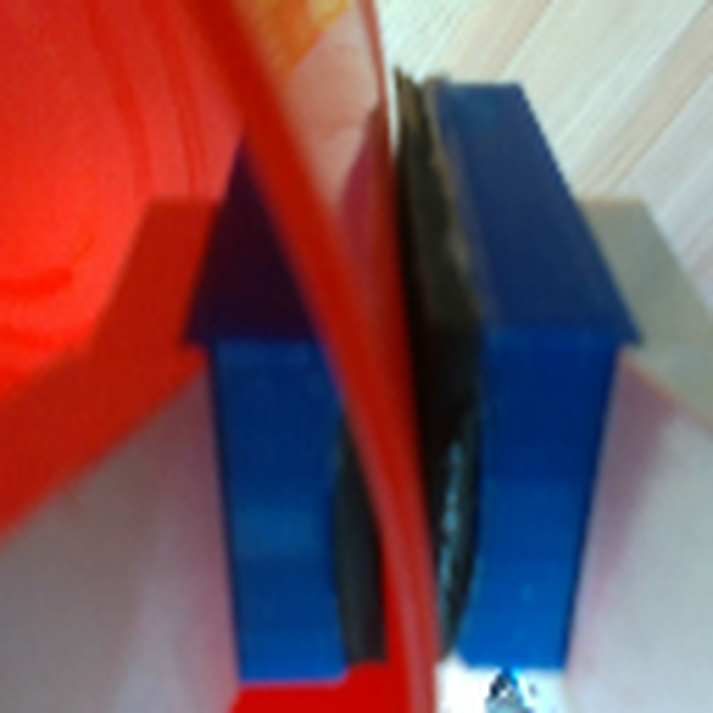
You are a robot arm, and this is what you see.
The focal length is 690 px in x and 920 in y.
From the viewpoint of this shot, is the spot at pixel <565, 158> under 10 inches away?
No.
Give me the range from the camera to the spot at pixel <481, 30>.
Around 13.9 inches.
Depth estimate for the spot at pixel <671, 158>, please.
Around 16.3 inches.
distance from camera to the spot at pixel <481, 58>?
Around 14.2 inches.
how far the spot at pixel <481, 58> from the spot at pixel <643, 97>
Around 4.0 inches.
